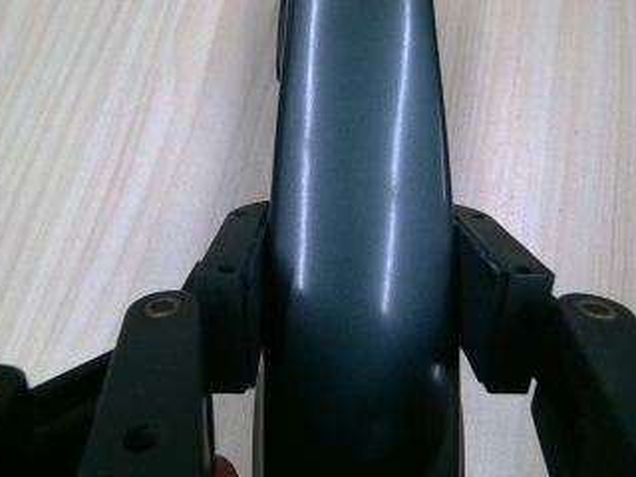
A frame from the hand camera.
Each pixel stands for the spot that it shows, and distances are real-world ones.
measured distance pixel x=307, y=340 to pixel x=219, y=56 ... 14.3 centimetres.
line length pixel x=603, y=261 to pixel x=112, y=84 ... 20.7 centimetres.
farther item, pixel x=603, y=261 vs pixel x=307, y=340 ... Pixel x=603, y=261.
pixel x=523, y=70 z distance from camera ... 17.9 centimetres.
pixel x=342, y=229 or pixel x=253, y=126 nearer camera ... Pixel x=342, y=229.
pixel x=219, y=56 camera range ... 18.4 centimetres.
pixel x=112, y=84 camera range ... 18.1 centimetres.
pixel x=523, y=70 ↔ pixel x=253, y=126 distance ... 11.6 centimetres.
